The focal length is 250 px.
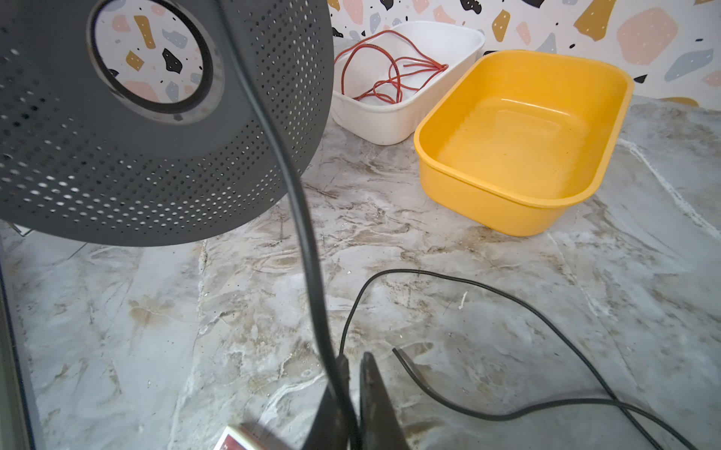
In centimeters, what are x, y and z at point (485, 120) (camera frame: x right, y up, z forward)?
(18.6, 13.6, 36.0)

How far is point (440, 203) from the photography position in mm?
284

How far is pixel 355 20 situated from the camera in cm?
58.1

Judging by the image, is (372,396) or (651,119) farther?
(651,119)

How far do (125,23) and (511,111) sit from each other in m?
0.68

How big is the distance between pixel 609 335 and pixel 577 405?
0.200ft

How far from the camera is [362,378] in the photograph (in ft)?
0.26

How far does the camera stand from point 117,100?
4.76 inches

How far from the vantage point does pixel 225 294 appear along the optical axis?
0.27 m

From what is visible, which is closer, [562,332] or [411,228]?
[562,332]

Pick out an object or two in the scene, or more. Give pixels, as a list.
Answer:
- thin black cord [297, 195]

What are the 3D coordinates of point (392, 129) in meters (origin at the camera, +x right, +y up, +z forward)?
(0.050, 0.114, 0.332)

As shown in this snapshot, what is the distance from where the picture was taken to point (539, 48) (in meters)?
0.41

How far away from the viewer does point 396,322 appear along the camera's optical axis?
0.23 metres

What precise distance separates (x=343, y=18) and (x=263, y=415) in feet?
2.34

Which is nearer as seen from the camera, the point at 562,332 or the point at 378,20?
the point at 562,332

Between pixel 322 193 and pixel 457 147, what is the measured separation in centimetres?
18.8

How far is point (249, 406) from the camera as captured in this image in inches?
8.14
